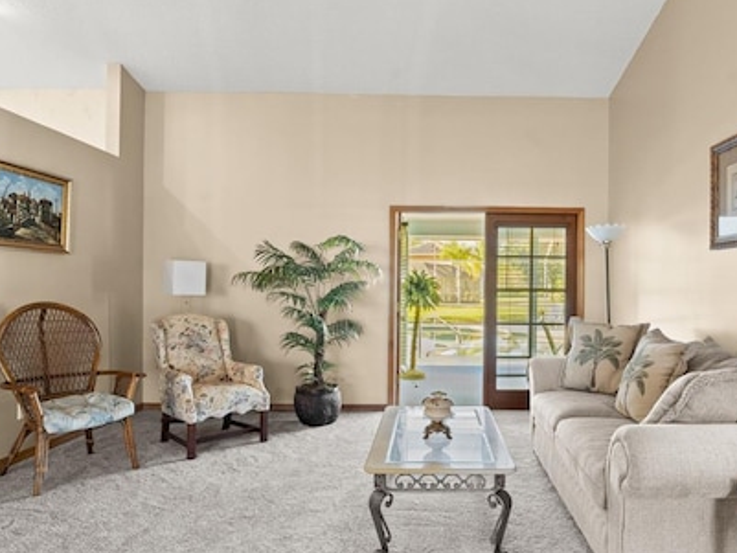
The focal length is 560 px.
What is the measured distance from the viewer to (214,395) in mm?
4199

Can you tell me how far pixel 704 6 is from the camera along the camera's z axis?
10.9ft

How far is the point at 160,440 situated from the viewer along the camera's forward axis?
452 cm

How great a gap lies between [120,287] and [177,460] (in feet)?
6.53

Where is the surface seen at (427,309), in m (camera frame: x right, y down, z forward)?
(0.97, 0.54, 8.90)

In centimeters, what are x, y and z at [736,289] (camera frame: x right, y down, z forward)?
(208, 7, 293)

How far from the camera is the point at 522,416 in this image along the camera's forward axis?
515 cm

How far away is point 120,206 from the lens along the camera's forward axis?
5345 millimetres

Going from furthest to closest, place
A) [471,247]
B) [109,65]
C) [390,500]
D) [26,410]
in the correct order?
[471,247], [109,65], [26,410], [390,500]

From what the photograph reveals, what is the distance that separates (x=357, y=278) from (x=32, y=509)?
3.05 meters

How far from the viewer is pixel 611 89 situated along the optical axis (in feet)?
16.8

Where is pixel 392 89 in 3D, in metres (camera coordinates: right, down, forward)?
(0.25, -1.77, 5.40)

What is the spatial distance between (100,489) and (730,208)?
4.02m

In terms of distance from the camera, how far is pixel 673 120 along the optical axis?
378cm

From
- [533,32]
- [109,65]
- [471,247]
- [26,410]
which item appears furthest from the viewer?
[471,247]

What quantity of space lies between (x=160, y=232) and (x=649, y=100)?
178 inches

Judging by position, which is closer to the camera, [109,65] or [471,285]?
[109,65]

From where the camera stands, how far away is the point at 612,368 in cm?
349

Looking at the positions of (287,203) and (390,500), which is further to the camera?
(287,203)

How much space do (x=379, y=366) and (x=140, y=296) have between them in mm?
2379

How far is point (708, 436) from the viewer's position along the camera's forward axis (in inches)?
73.2

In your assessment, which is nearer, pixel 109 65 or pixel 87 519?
pixel 87 519

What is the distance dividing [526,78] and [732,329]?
3014 millimetres
